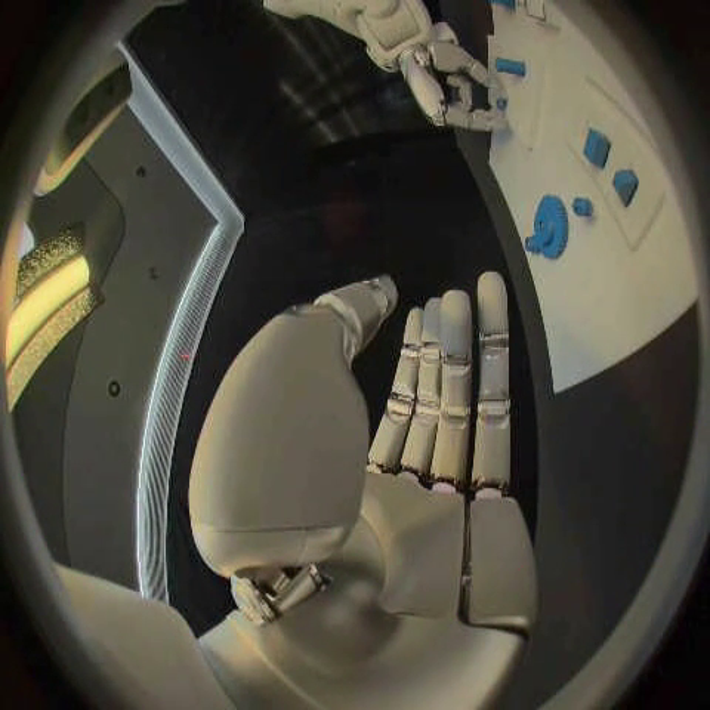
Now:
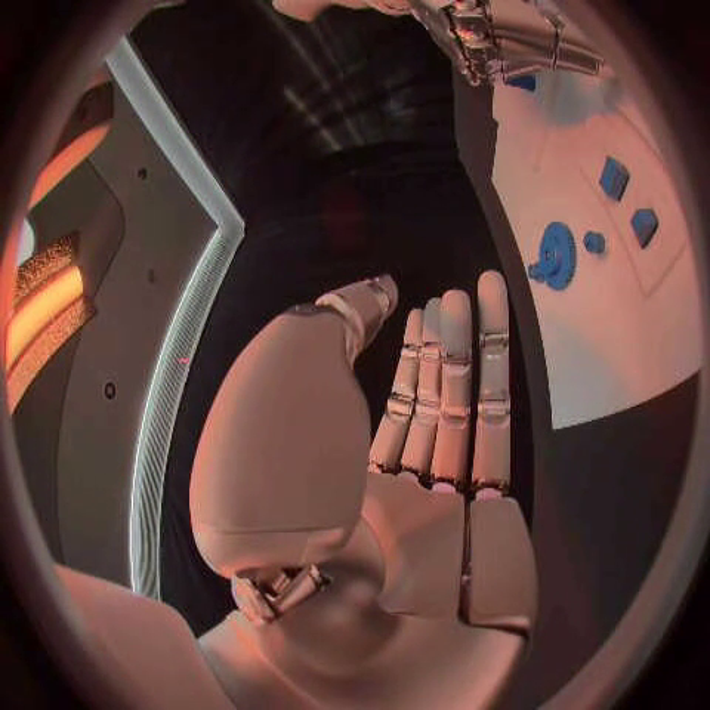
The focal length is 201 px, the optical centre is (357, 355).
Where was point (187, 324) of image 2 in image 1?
[189, 322]
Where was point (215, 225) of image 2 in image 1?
[215, 222]
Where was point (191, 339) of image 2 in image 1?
[193, 336]
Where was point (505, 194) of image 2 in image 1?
[501, 176]
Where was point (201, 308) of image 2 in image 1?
[203, 305]
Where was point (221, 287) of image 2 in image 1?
[222, 284]
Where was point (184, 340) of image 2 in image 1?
[186, 338]
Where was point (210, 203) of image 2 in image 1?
[209, 201]
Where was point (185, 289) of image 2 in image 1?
[186, 287]
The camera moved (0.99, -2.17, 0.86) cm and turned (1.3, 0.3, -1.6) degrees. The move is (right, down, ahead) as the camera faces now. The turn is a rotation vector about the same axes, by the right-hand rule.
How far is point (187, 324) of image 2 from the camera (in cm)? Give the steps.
In image 1: (189, 322)
Lens distortion: too large to triangulate
Estimated depth ≈ 108.4 cm
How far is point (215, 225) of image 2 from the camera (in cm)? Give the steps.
In image 1: (215, 222)
Lens distortion: too large to triangulate
Estimated depth ≈ 124.9 cm
